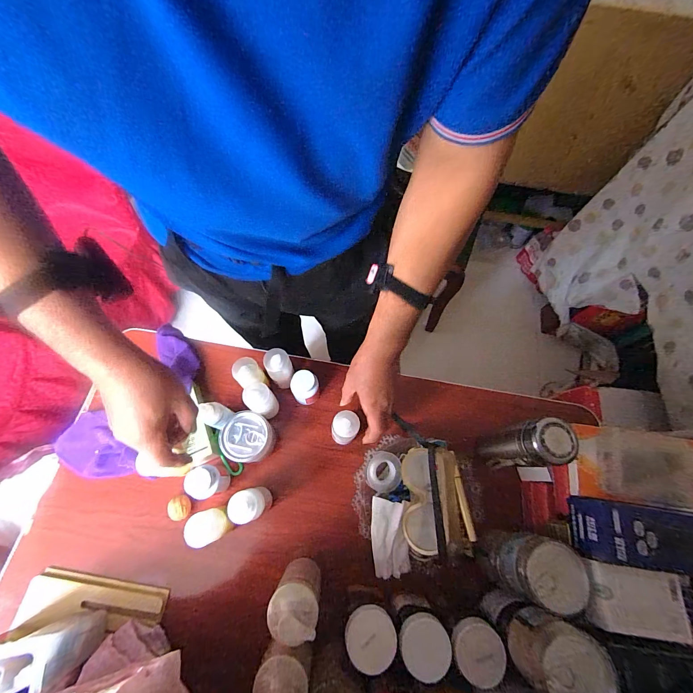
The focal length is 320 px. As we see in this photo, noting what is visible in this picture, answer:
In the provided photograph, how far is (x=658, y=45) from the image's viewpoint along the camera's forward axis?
3.598 feet

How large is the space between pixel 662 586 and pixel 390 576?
1.134 ft

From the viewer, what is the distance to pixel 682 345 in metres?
0.955

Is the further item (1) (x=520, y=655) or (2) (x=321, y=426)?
(2) (x=321, y=426)

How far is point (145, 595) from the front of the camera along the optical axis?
49.2cm

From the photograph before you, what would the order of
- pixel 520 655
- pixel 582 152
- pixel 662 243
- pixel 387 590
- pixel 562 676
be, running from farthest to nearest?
1. pixel 582 152
2. pixel 662 243
3. pixel 387 590
4. pixel 520 655
5. pixel 562 676

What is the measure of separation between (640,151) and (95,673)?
6.159 ft

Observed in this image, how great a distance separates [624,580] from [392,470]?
32.0 centimetres

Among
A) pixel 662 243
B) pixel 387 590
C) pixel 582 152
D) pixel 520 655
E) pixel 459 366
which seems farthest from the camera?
pixel 459 366

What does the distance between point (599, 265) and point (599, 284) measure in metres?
0.080

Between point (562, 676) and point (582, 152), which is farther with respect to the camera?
point (582, 152)

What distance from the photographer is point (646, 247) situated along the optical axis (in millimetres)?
1085

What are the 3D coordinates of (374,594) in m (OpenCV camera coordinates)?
(0.043, 0.375, 0.482)

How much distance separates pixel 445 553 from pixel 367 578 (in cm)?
13.6

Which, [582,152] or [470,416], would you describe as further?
[582,152]

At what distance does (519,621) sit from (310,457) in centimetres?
37.4

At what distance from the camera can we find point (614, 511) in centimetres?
41.9

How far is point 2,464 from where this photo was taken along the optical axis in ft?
3.124

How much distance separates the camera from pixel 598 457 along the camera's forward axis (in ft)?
1.536

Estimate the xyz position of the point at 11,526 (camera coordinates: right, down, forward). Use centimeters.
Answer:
(-76.2, 40.9, 72.6)

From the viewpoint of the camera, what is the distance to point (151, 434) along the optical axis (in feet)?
1.129

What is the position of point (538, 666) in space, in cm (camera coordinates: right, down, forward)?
(21.4, 35.6, 35.5)

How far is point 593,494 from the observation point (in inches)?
17.62
